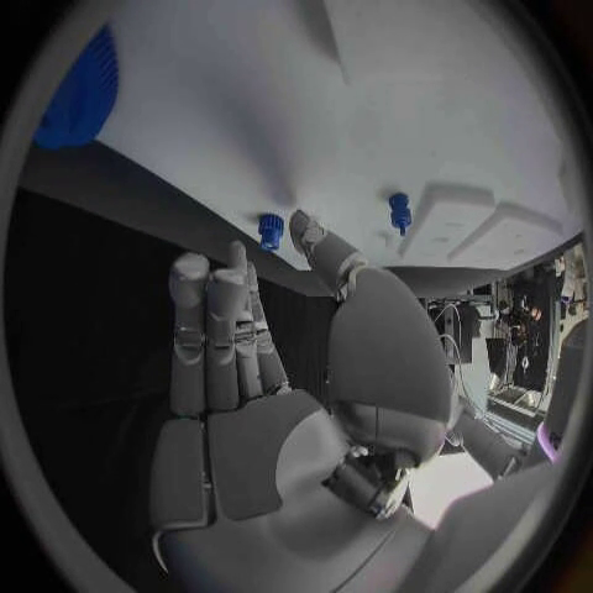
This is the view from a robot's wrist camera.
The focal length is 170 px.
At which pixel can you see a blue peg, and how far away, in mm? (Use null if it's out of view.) (x=272, y=230), 133 mm
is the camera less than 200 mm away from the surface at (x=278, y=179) yes
